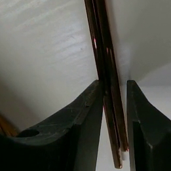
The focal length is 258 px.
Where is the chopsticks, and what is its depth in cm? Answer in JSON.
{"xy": [96, 15], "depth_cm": 12.4}
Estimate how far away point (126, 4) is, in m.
0.121
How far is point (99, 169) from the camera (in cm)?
21.4
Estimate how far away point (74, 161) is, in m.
0.063
